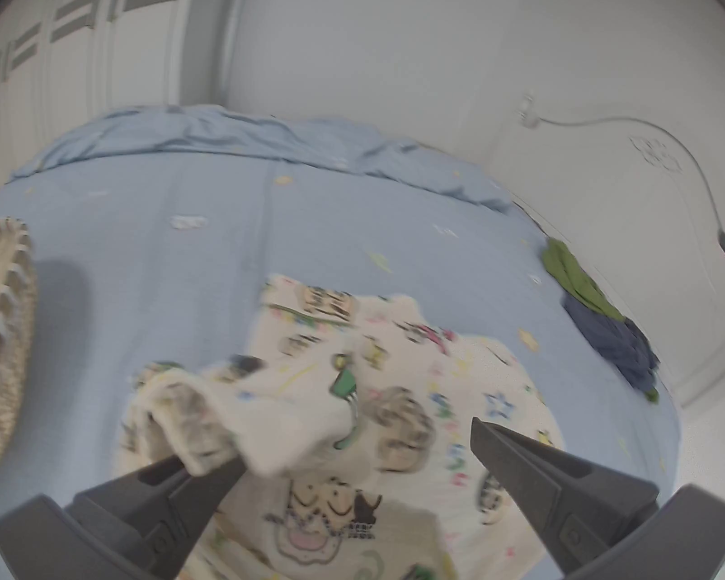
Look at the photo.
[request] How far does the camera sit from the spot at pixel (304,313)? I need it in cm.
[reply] That's 19.1 cm.
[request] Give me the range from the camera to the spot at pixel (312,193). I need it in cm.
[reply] I'd estimate 37.5 cm.
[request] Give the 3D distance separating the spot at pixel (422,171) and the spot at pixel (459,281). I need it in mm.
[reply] It comes to 422 mm.
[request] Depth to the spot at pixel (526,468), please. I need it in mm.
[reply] The depth is 48 mm.
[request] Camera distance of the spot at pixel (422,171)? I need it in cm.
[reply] The camera is 59.8 cm from the spot at pixel (422,171).
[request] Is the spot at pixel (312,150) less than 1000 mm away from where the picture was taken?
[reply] yes
